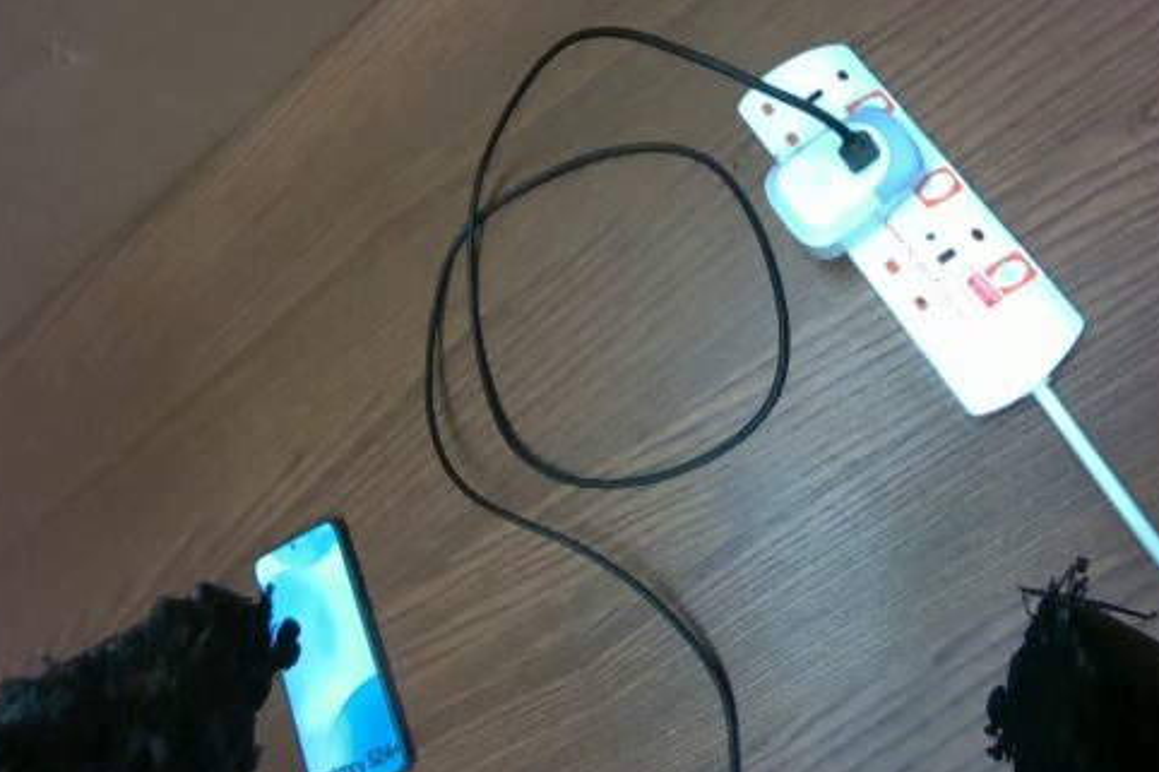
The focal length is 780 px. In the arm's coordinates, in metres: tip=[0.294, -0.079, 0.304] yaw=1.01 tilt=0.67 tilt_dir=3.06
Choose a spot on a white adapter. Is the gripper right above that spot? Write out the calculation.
White adapter: pixel (900, 215)
Where the gripper would land: (867, 509)
Gap right in the picture ≈ 0.023 m
Gap up in the picture ≈ 0.141 m
Picture right, in the arm's axes = (cos(yaw), sin(yaw)) = (cos(1.01), sin(1.01)) = (0.532, 0.847)
Picture up, in the arm's axes = (-sin(yaw), cos(yaw)) = (-0.847, 0.532)
Move = gap right × picture right + gap up × picture up = 0.023 × (0.532, 0.847) + 0.141 × (-0.847, 0.532) = (-0.107, 0.094) m
Target = tip + move = (0.294, -0.079) + (-0.107, 0.094) = (0.187, 0.015) m
Distance to move = √((-0.107)² + 0.094²) = 0.142 m
Lined up (within 0.02 m)? 0.142 ≥ 0.02, so no
